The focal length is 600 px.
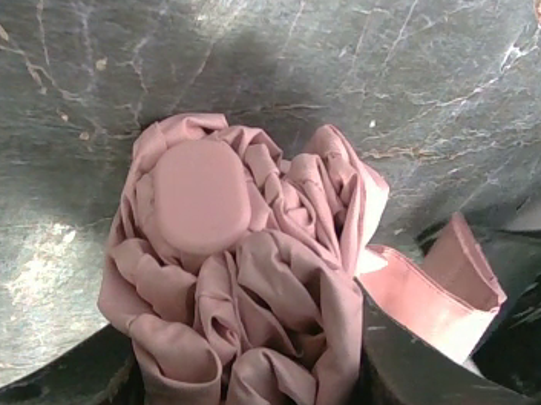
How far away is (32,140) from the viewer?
0.320 ft

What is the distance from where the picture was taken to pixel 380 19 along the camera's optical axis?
0.114 metres

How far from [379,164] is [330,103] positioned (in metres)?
0.035

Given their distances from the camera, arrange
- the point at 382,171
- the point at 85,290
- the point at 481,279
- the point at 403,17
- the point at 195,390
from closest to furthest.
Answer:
the point at 195,390 < the point at 403,17 < the point at 85,290 < the point at 382,171 < the point at 481,279

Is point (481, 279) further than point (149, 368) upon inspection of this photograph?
Yes

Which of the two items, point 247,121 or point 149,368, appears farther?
point 247,121

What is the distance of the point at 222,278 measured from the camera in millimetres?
93

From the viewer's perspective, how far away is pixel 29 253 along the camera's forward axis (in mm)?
119

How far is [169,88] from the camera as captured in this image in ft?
0.337

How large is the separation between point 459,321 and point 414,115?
0.227 ft

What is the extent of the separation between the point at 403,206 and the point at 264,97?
81 mm

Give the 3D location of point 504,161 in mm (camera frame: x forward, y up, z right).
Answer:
(191, 13, 74)

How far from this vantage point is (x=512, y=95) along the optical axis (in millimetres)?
161

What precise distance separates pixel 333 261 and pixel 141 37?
4.7 cm

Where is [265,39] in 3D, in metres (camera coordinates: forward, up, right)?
(0.104, 0.028, -0.001)

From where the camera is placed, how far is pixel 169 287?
0.094m

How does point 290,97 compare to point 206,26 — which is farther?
point 290,97

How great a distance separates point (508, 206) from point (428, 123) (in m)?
0.089

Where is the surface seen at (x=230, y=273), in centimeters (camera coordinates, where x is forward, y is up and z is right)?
(9.3, -1.1, -0.6)

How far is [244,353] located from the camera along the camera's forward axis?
3.54 inches

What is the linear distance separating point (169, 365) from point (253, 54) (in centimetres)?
5.4

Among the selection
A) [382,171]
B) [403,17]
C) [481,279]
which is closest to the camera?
[403,17]

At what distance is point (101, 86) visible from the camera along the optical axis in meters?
0.096
